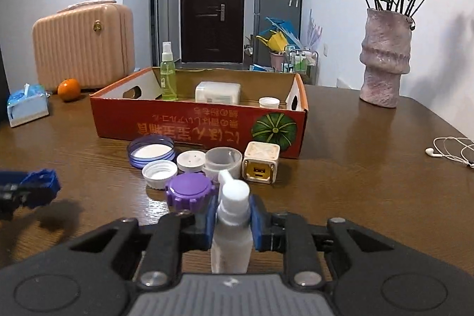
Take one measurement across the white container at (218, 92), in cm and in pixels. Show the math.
True size ≈ 8.8 cm
Opposite edges: (194, 91), (239, 94)
Size in pixels = √((239 − 194)² + (94 − 91)²) = 45 px
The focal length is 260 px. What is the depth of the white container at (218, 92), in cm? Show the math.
Distance = focal length × true size ÷ size in pixels = 260 × 8.8 ÷ 45 = 50.8 cm
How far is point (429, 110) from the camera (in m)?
0.58
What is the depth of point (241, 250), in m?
0.12
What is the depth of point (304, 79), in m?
2.07
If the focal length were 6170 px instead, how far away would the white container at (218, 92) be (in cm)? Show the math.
Distance = focal length × true size ÷ size in pixels = 6170 × 8.8 ÷ 45 = 1206.6 cm
